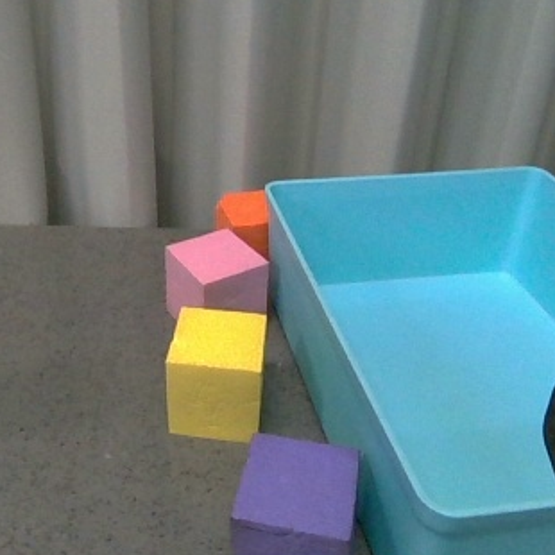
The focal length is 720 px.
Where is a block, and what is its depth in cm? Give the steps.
Position in the image: (292, 518)
Endpoints: (231, 519), (352, 528)
Size in the image = √((352 − 231)² + (528 − 519)²) = 121 px
True size ≈ 5.8 cm
Depth = focal length × true size / size in the image = 720 × 5.8 / 121 = 34.5 cm
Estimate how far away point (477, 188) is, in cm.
59.9
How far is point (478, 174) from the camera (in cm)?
59.3
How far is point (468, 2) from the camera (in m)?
0.648
